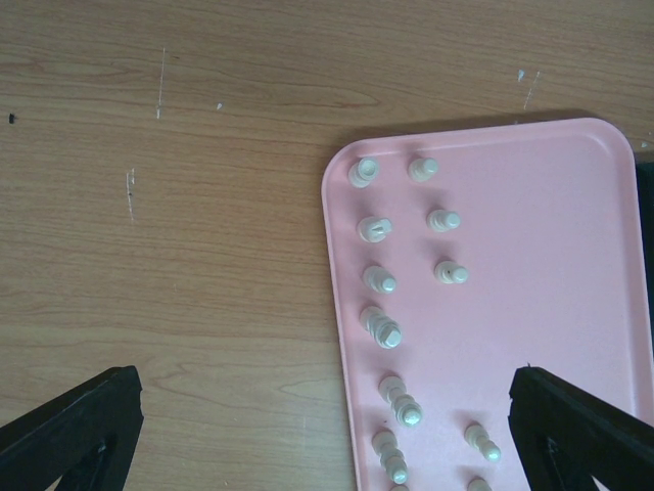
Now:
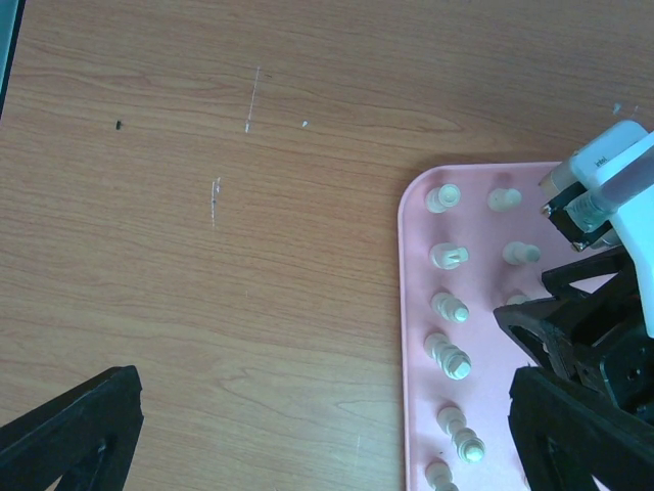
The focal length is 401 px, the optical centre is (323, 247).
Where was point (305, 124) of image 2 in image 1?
[219, 106]
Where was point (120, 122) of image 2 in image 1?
[13, 115]
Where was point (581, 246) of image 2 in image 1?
moved
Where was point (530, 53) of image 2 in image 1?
[438, 24]
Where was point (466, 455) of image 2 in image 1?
[404, 419]
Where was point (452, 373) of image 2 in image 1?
[383, 343]
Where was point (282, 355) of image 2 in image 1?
[218, 346]
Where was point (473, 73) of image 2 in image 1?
[385, 45]
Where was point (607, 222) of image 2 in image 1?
moved
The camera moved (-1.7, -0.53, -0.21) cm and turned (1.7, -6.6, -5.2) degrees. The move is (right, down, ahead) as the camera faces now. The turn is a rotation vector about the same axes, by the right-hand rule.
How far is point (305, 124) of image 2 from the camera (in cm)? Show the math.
Match in image 1: (219, 106)
Lens distortion: small
With the camera's turn undone = (219, 106) rotated by (-1.7, 6.6, 5.2) degrees = (280, 116)
Disparity in x = 280 - 305 = -25 px
Pixels from centre = 280 - 323 = -43 px
Depth = (focal length · move right - pixels from centre · move ahead) / disparity = (401 · (-1.7) - (-43) · (-0.21)) / (-25) = (-681.7 - 9.03) / (-25) = -690.73 / (-25) = 27.6 cm
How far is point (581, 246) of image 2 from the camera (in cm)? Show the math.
Match in image 1: it moved, so can't triangulate
Estimated depth ≈ 16.7 cm
